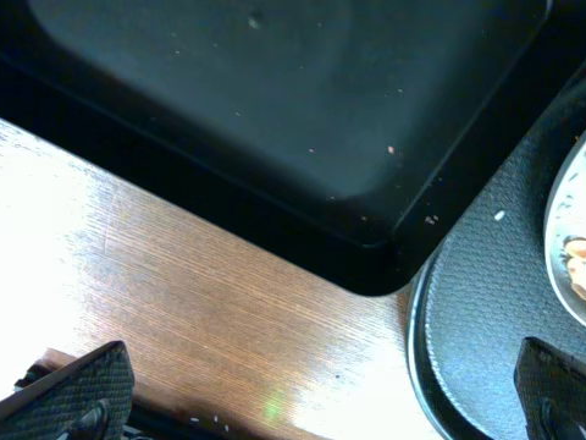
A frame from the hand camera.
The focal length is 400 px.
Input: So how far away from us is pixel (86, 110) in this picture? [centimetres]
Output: 22.8 centimetres.
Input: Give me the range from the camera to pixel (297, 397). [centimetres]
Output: 31.3 centimetres.
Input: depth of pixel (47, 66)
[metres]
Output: 0.226 metres.
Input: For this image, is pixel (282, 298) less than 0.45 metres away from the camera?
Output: Yes.
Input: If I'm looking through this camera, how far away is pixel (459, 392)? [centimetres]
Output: 28.9 centimetres.
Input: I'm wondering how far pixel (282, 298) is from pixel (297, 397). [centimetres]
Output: 9.4 centimetres.
